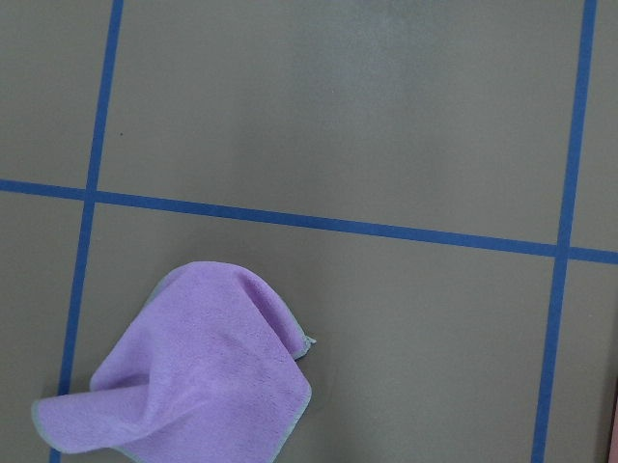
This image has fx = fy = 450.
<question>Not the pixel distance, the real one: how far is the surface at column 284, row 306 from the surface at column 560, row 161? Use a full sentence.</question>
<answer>The segment joining the surface at column 284, row 306 and the surface at column 560, row 161 has a length of 25.5 cm.</answer>
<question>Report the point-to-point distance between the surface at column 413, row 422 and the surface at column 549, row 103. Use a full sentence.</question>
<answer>The real-world distance between the surface at column 413, row 422 and the surface at column 549, row 103 is approximately 28.5 cm.</answer>
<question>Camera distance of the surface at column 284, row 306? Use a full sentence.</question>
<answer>The z-distance from the camera to the surface at column 284, row 306 is 36.9 cm.</answer>
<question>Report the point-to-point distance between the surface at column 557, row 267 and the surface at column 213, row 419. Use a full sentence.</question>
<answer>Going straight from the surface at column 557, row 267 to the surface at column 213, row 419 covers 30.9 cm.</answer>
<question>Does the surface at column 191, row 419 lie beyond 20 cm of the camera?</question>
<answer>Yes.</answer>
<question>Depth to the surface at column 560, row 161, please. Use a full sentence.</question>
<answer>The camera sees the surface at column 560, row 161 at a depth of 36.3 cm.</answer>
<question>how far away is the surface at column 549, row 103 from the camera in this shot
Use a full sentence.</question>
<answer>The camera depth at the surface at column 549, row 103 is 36.4 cm.</answer>
